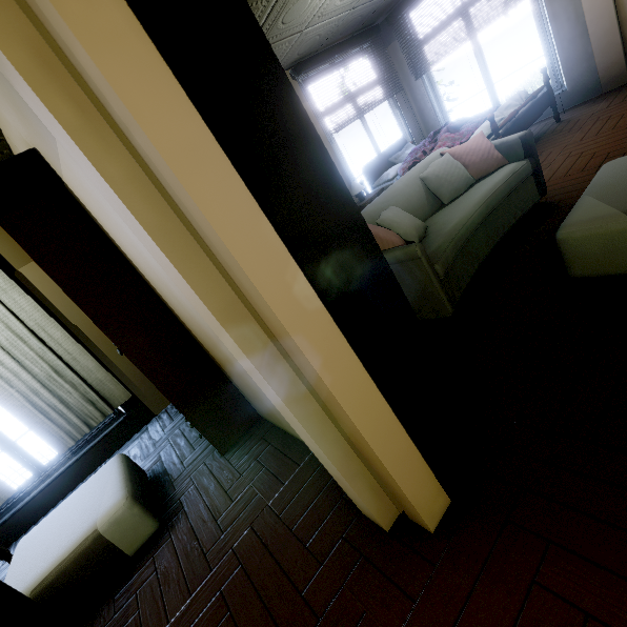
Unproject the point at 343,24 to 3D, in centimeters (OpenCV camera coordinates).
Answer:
(44, -427, 509)

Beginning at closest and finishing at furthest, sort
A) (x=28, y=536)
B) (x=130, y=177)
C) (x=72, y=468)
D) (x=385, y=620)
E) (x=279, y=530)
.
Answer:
(x=130, y=177) < (x=385, y=620) < (x=279, y=530) < (x=28, y=536) < (x=72, y=468)

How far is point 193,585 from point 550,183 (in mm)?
4478

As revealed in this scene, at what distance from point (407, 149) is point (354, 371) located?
6425mm

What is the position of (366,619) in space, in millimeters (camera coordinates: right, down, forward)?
(197, 1141, 1235)

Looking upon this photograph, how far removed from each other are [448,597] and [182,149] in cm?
164

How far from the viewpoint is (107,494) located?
233 centimetres

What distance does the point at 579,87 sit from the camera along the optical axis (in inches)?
204

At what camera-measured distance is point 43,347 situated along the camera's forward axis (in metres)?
3.53

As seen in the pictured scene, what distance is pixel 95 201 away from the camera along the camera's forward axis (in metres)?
1.81

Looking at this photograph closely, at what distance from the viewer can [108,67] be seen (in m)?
0.75

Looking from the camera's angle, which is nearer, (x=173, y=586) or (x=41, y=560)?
(x=173, y=586)

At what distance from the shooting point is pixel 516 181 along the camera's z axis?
296cm

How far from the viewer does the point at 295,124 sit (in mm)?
1098

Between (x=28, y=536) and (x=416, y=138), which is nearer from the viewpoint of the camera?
(x=28, y=536)

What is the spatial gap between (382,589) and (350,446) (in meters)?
0.55

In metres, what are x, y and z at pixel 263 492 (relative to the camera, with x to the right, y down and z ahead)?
(-0.31, 1.12, 2.07)

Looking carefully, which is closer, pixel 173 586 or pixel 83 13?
pixel 83 13

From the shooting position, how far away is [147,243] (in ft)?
3.35

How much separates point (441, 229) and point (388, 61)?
5208 mm

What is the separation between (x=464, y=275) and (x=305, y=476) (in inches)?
73.4

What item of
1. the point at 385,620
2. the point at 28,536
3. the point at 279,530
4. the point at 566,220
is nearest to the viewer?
the point at 385,620

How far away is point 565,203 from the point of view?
2999 millimetres
